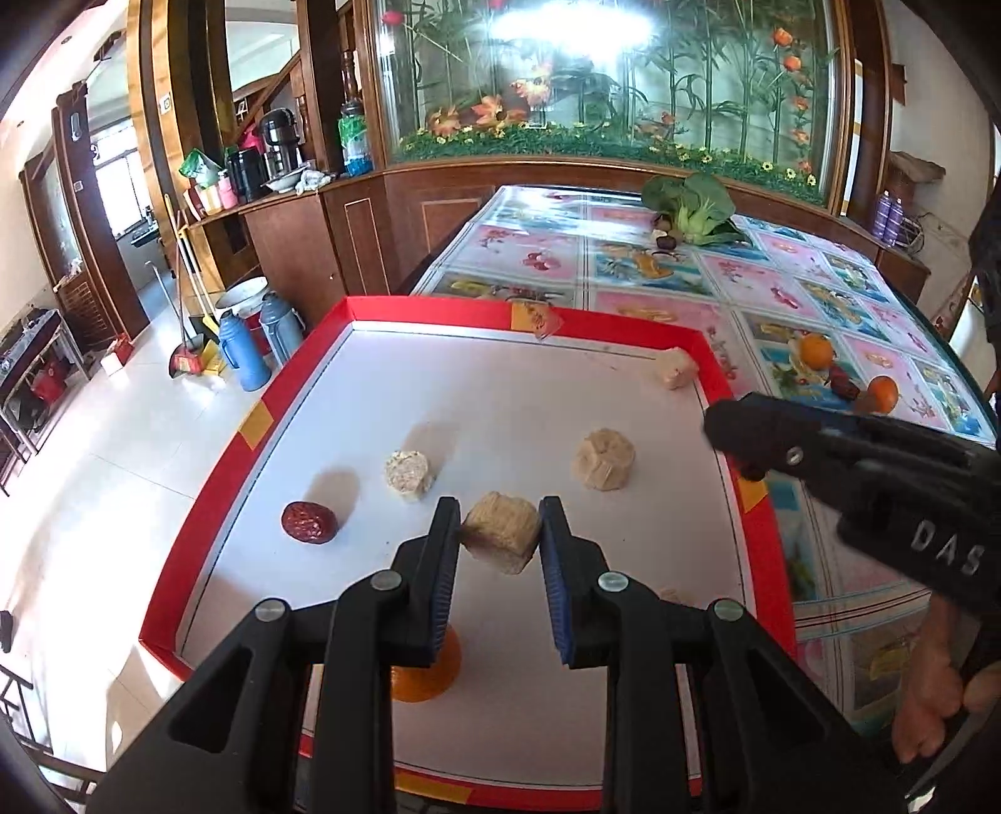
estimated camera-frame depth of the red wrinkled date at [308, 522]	14.3 centimeters
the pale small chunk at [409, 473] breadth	2.3 centimeters
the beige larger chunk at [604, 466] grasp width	2.7 centimeters
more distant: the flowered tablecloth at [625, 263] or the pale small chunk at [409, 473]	the flowered tablecloth
